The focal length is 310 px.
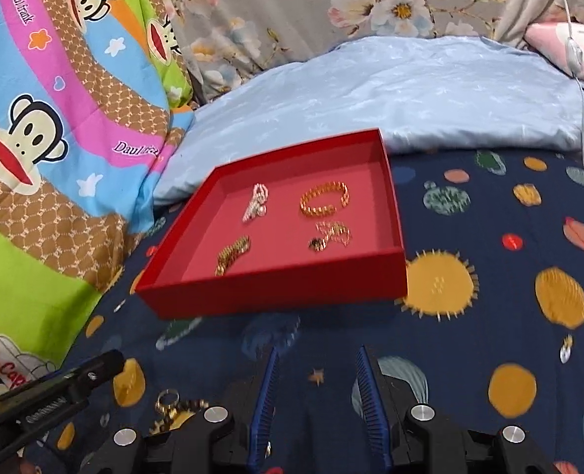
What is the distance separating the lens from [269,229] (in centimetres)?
34.8

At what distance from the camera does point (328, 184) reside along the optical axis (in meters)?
0.372

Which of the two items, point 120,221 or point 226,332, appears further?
point 120,221

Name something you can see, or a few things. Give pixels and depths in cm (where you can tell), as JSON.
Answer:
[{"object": "monkey-print blanket", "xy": [19, 121]}, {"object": "dark-and-gold chain", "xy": [175, 411]}, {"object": "dark charm", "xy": [317, 244], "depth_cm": 29.4}, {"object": "gold bangle", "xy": [323, 200]}, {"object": "pale blue pillow", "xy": [415, 91], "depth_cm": 51.2}, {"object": "white cable", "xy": [574, 47]}]

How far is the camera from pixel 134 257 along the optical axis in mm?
433

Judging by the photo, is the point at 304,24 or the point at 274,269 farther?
the point at 304,24

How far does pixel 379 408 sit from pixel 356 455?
0.363ft

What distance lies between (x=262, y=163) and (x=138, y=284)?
0.790 feet

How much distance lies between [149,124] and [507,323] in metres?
0.771

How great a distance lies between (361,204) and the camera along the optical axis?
32.9cm

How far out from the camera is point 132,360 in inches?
9.89

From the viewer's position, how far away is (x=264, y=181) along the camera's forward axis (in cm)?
44.0

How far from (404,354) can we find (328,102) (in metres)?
0.527

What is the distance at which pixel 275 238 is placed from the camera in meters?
0.331

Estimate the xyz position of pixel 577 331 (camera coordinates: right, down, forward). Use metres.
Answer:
(0.202, 0.058, 0.139)

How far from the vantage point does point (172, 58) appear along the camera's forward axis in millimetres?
872

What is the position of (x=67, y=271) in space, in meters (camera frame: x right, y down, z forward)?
(-0.340, 0.036, 0.371)

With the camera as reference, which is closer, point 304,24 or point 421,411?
point 421,411
